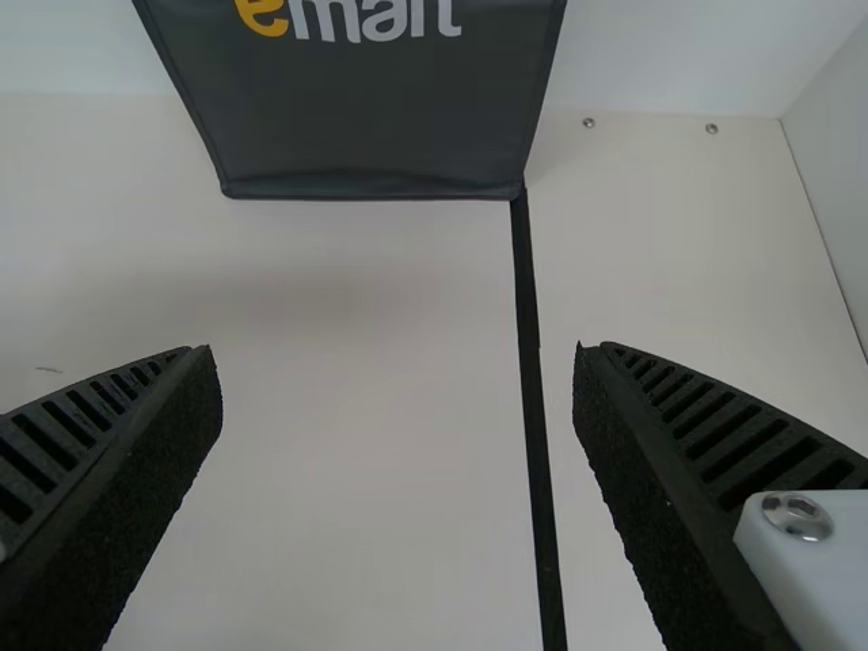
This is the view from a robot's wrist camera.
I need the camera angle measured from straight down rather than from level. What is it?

25°.

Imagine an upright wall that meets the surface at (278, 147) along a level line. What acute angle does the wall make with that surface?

3°.

